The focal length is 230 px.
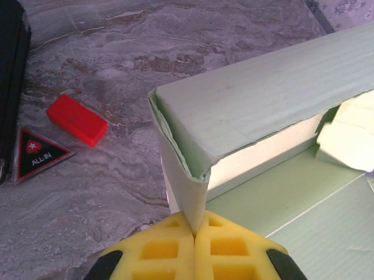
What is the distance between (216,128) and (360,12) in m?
0.71

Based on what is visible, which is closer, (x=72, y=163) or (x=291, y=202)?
(x=291, y=202)

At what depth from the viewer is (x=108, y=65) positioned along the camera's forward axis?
1.066 feet

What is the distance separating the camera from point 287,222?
149 mm

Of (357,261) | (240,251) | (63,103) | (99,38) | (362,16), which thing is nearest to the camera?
(240,251)

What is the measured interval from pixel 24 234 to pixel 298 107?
11.18 inches

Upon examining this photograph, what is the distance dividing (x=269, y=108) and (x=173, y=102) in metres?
0.03

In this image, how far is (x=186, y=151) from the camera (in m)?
0.07

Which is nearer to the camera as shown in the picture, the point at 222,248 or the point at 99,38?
the point at 222,248

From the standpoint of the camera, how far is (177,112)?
7.2cm

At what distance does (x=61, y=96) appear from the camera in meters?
0.26

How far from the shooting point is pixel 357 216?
0.520 feet

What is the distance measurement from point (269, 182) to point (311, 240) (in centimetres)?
4.4

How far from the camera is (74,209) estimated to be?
258mm

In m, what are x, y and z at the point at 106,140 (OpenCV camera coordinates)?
(-0.106, 0.000, 0.294)

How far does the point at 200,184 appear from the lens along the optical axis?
6.4cm

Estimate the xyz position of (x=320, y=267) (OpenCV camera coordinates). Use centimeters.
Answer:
(8.2, 8.0, 14.3)
